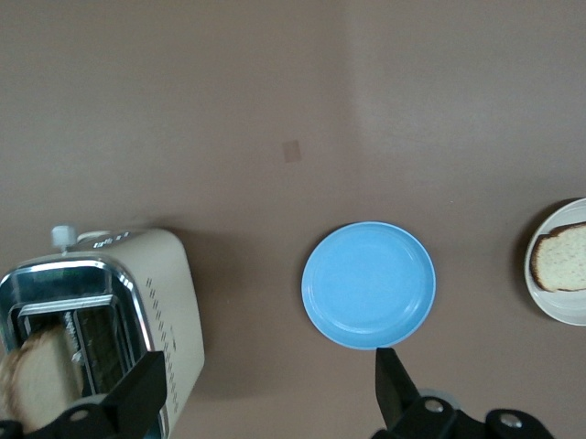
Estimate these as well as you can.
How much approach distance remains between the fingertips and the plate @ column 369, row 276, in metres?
0.371 m.
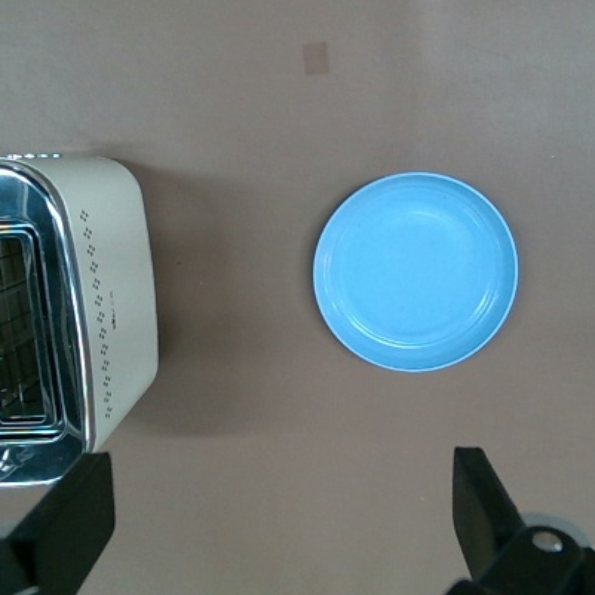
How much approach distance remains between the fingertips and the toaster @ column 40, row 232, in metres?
0.240 m.
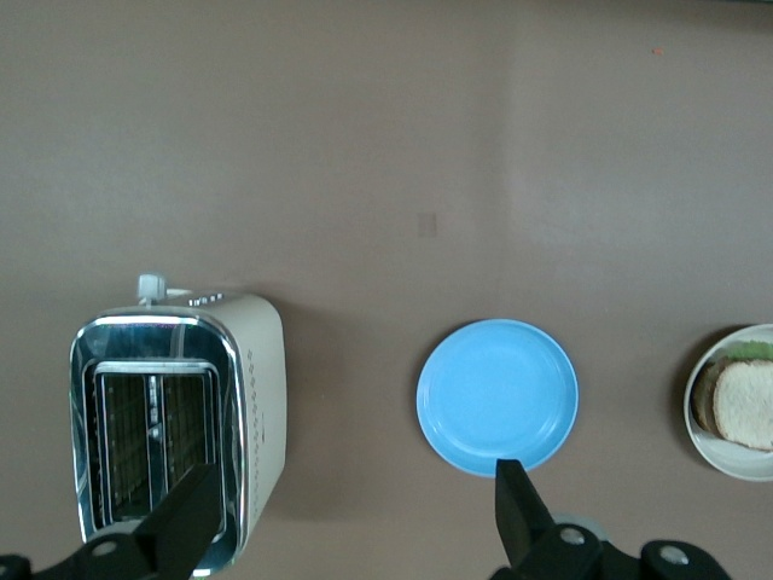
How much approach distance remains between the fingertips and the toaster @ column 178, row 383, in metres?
0.253 m.
